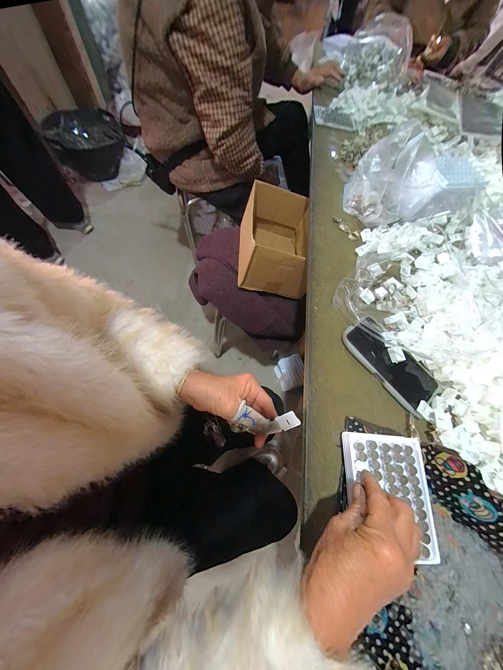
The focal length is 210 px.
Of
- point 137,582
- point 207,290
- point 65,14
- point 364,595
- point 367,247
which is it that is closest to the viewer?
point 364,595

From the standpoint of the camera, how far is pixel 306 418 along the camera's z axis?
1.062 ft

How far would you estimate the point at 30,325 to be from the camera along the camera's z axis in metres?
0.158

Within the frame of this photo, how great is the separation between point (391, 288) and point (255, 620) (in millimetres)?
468

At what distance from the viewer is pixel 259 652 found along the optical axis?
16.1 centimetres

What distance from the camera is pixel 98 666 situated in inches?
5.80

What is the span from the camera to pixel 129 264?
4.304 ft

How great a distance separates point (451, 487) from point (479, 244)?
529 mm

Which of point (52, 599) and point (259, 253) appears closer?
point (52, 599)

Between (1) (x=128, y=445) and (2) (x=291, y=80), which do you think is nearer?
(1) (x=128, y=445)

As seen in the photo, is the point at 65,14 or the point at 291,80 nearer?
the point at 291,80

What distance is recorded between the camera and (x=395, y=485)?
0.872 feet

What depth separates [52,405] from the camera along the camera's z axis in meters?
0.168

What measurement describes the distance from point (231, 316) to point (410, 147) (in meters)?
0.521

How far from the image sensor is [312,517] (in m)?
0.275

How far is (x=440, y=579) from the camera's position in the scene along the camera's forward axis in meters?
0.262

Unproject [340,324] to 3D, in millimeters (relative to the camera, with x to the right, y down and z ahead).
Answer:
(163, -20, 391)

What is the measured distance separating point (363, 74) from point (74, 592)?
1.367 metres

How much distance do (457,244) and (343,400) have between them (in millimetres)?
496

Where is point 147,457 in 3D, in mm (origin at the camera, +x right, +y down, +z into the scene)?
(-144, 170, 295)

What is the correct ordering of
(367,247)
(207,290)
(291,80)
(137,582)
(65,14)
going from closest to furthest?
(137,582), (367,247), (207,290), (291,80), (65,14)

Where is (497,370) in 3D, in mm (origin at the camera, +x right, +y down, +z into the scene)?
(370, 54, 320)

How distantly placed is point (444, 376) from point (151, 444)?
1.506 ft
